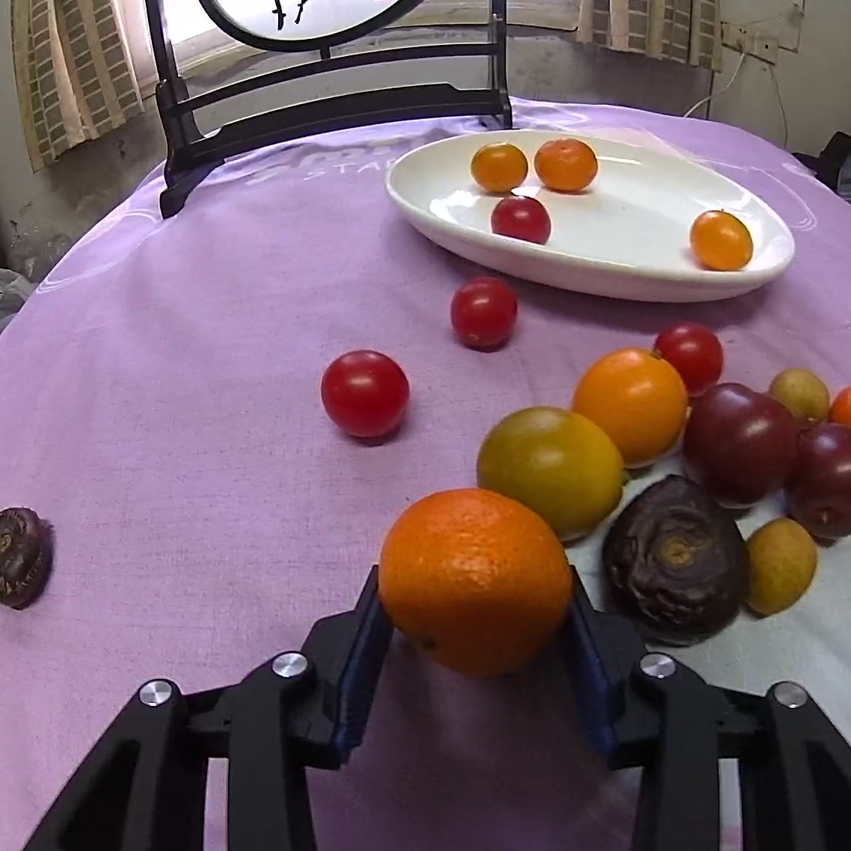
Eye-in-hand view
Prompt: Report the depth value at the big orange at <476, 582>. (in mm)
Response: 88 mm

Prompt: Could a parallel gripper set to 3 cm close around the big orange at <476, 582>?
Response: no

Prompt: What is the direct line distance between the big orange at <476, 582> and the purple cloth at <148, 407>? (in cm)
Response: 17.7 cm

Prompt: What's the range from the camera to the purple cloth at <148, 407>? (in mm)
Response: 171 mm

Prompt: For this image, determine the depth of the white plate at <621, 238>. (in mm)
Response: 238 mm

